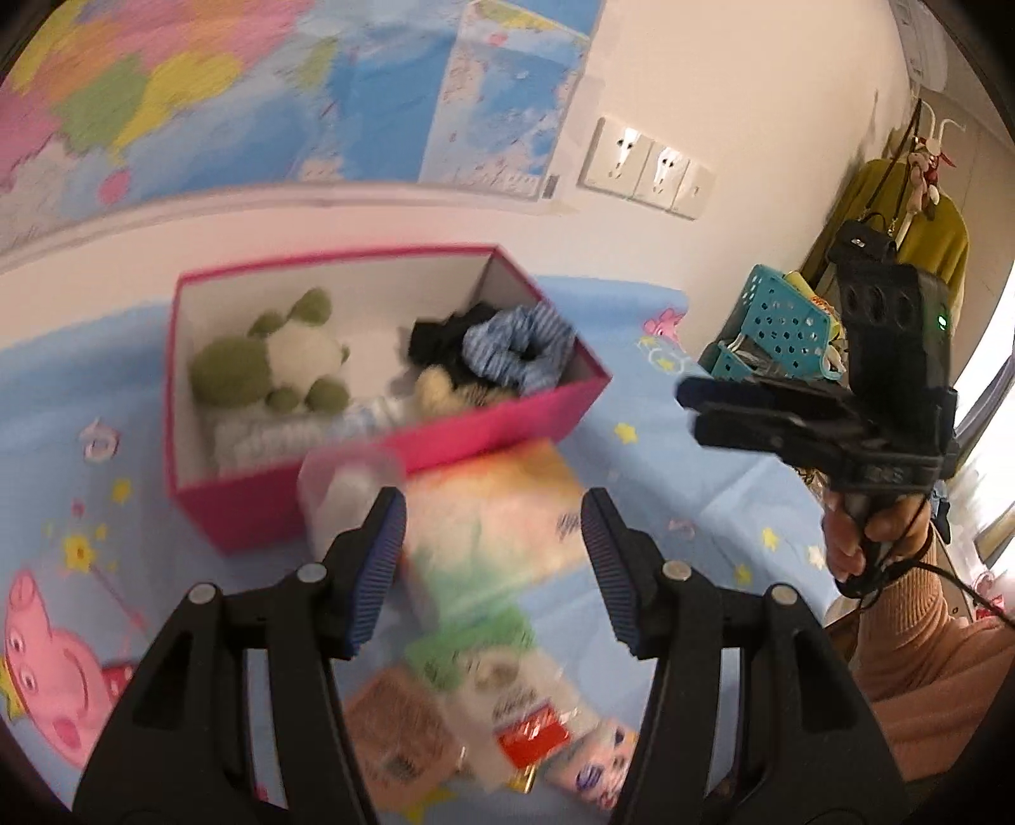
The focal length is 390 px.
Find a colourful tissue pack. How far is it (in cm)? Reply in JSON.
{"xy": [491, 528], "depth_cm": 20.5}
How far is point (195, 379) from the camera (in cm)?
21.3
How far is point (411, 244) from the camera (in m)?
0.349
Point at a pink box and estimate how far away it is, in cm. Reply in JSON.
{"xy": [379, 290], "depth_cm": 32.0}
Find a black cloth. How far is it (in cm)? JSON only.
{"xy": [435, 342], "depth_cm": 31.9}
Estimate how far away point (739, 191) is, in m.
0.491
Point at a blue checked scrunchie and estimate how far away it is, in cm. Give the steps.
Position in the image: (495, 344)
Edge pixels: (480, 324), (566, 364)
Apparent size = √((566 - 480)² + (364 - 324)²) = 95 px
Physical size ≈ 7.4 cm
Distance = focal length · physical size / apparent size = 390 · 7.4 / 95 = 30.4 cm
